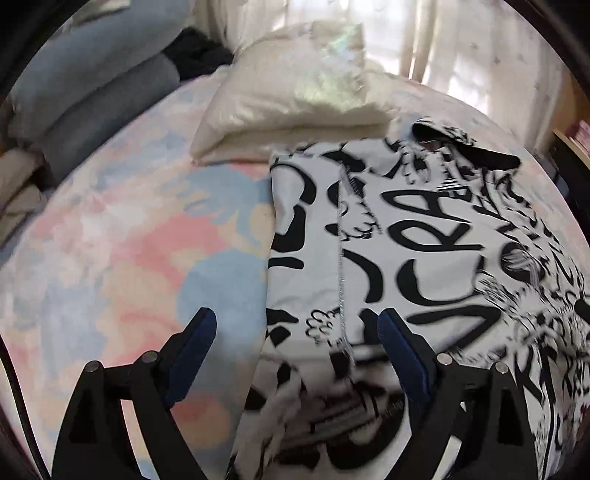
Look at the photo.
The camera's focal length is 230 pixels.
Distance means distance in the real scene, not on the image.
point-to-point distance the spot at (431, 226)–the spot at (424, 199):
4 centimetres
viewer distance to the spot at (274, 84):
22 centimetres
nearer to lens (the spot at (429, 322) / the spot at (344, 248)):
the spot at (429, 322)
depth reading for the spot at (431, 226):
20 centimetres
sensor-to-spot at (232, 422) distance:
11 centimetres
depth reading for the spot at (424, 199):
22 centimetres
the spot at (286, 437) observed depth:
10 centimetres
